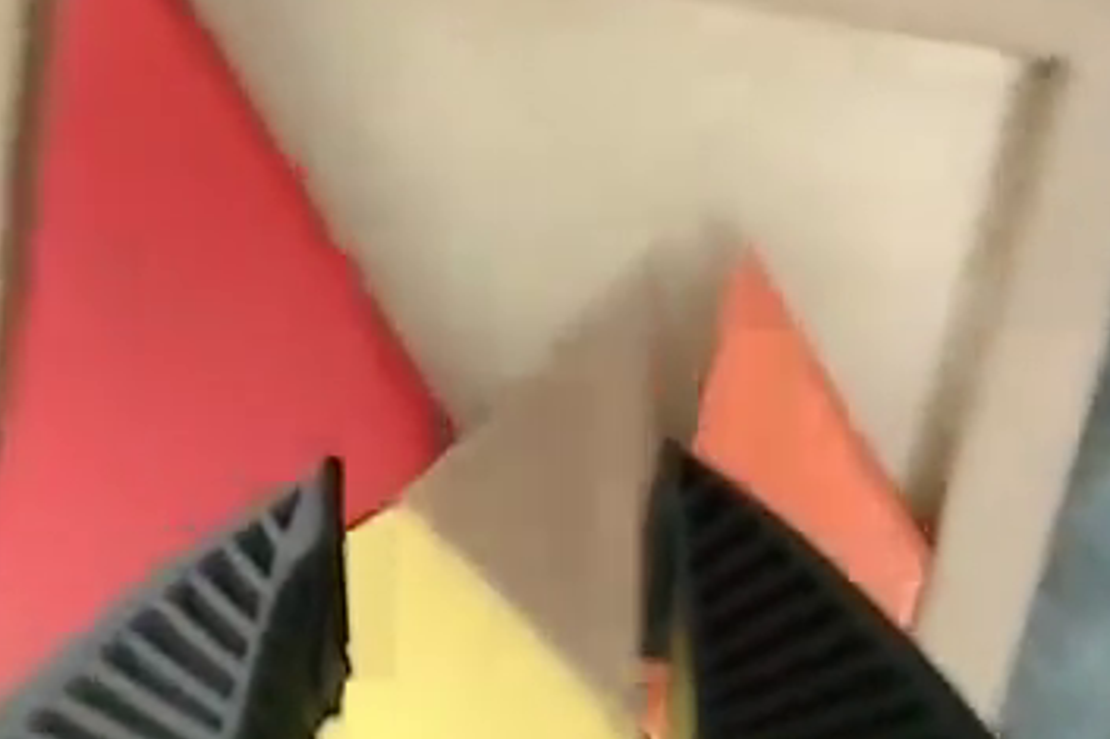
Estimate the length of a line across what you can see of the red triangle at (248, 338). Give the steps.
Physical size ≈ 4.4 cm
Edges: (14, 307), (413, 361)
Apparent size = √((413 − 14)² + (361 − 307)²) = 403 px
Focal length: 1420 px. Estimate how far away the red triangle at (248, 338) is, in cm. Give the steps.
Distance from the camera = focal length × physical size ÷ apparent size = 1420 × 4.4 ÷ 403 = 15.5 cm
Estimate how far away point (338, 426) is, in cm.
14.9
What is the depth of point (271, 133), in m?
0.152
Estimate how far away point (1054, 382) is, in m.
0.134
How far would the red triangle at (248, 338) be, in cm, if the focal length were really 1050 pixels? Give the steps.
Distance from the camera = focal length × physical size ÷ apparent size = 1050 × 4.4 ÷ 403 = 11.5 cm
